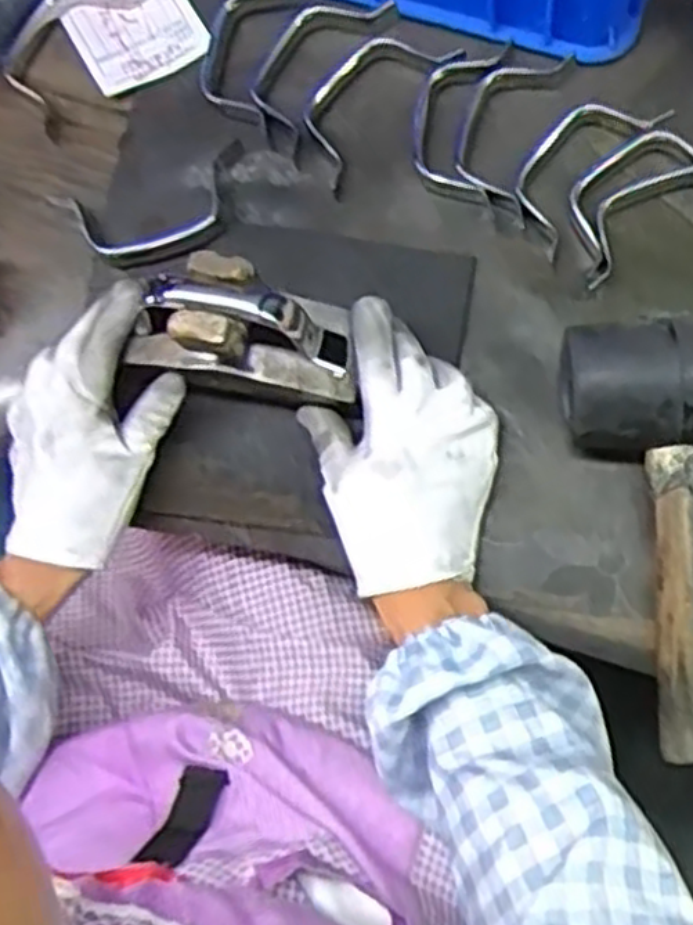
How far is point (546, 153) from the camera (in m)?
0.59
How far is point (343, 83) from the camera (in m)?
0.61
